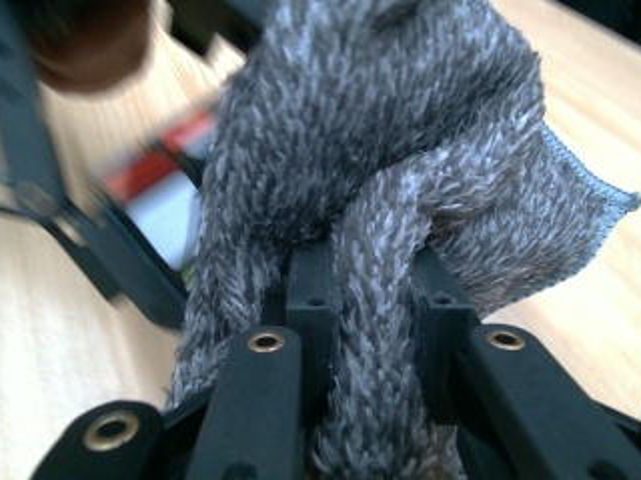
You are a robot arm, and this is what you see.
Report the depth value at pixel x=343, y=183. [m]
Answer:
0.086 m
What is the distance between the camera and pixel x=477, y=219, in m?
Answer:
0.092 m
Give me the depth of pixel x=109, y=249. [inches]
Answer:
4.1 in
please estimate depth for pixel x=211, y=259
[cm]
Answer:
8.3 cm
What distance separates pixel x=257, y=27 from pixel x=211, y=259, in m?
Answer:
0.072 m
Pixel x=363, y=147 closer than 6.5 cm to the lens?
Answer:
no
